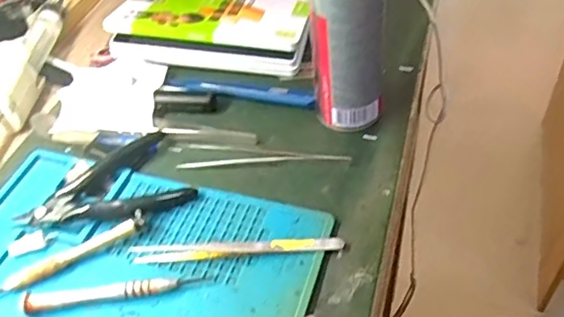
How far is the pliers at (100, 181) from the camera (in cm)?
38.7
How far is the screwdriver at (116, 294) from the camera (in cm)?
33.5
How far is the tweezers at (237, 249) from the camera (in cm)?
35.2
